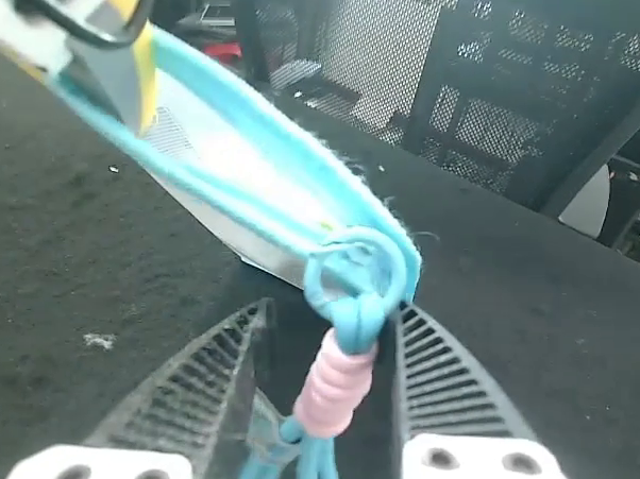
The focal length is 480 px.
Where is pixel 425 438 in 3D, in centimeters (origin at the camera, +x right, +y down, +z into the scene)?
(1.7, 3.3, 8.1)

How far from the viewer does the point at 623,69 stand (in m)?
0.384

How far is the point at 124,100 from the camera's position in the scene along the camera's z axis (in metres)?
0.140

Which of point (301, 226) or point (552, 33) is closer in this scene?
point (301, 226)

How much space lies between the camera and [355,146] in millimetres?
468

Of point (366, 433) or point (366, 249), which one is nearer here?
point (366, 249)

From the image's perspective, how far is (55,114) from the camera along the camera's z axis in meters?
0.421

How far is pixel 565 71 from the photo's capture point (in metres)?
0.409

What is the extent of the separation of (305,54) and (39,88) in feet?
0.898

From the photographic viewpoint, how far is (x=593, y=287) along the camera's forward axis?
0.360m

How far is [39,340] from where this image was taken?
0.253 metres

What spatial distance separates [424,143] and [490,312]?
0.255 metres

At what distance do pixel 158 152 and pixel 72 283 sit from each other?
179 millimetres

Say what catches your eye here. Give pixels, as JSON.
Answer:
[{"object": "zipper cord", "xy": [337, 378]}]

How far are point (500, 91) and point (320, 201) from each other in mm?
370

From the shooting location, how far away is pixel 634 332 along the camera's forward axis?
0.331 m

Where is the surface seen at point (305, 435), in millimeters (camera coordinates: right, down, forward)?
(-4, 57, 141)
